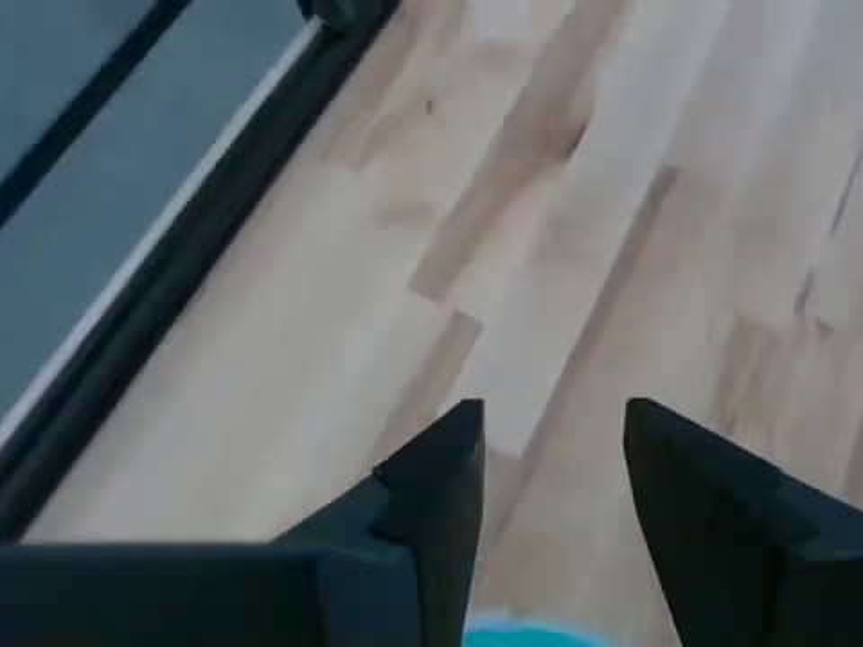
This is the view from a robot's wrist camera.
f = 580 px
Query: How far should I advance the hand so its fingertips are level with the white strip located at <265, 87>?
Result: 26.0 cm
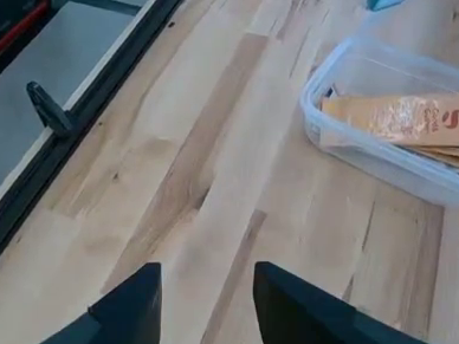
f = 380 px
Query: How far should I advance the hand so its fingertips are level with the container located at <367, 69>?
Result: 34.5 cm
